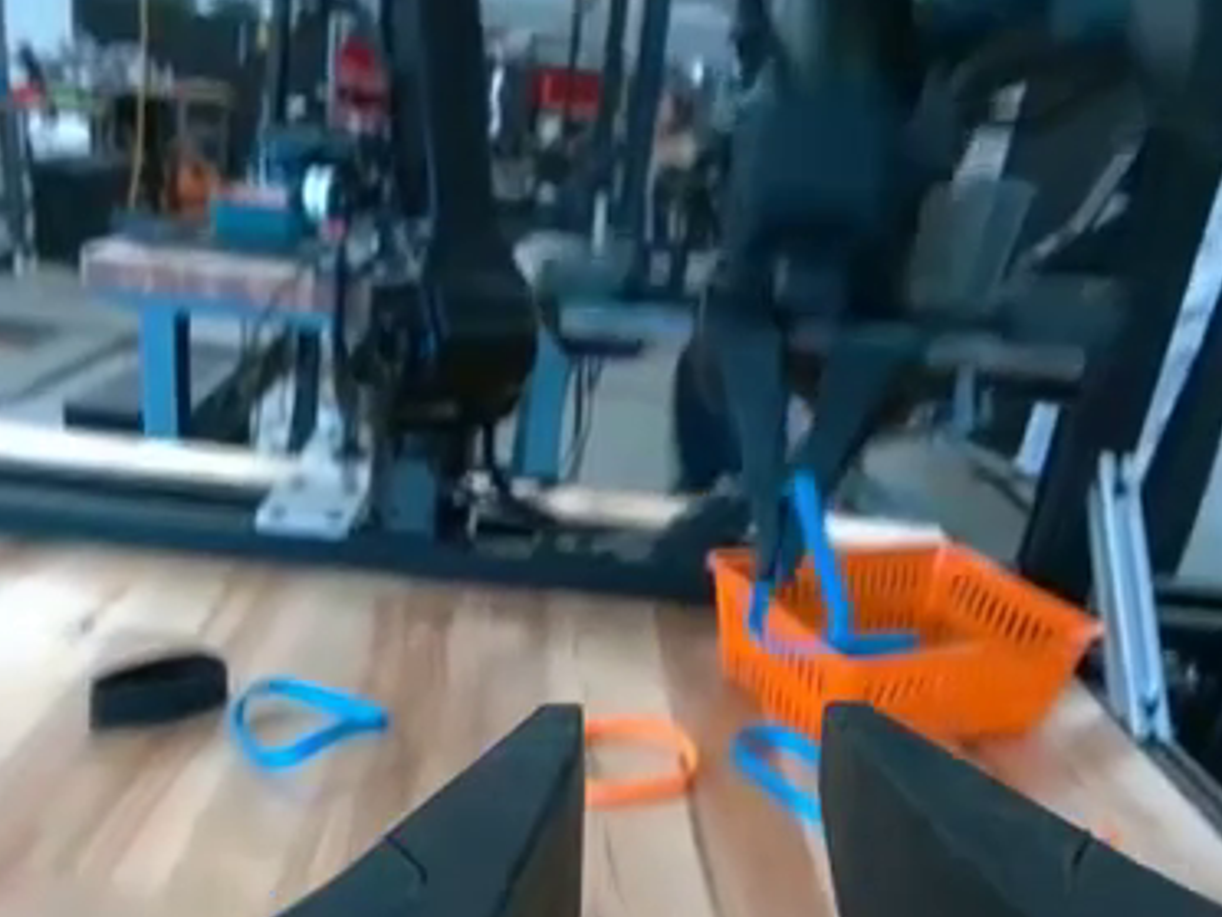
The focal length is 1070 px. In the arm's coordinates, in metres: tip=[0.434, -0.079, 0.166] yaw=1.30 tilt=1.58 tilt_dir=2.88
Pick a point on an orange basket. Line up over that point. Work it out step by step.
Orange basket: pixel (973, 688)
Going straight down, the gripper lands: below the picture
Gap right in the picture: about 0.159 m
Gap up in the picture: about 0.323 m
Picture right, in the arm's axes = (cos(yaw), sin(yaw)) = (cos(1.30), sin(1.30)) = (0.267, 0.964)
Picture up, in the arm's axes = (-sin(yaw), cos(yaw)) = (-0.964, 0.267)
Move = gap right * picture right + gap up * picture up = 0.159 * (0.267, 0.964) + 0.323 * (-0.964, 0.267) = (-0.269, 0.240) m
New position = tip + move = (0.434, -0.079) + (-0.269, 0.240) = (0.165, 0.161) m
Length of the move = sqrt((-0.269)^2 + 0.240^2) = 0.361 m
Lined up already (within 0.02 m)? 0.361 >= 0.02, so no
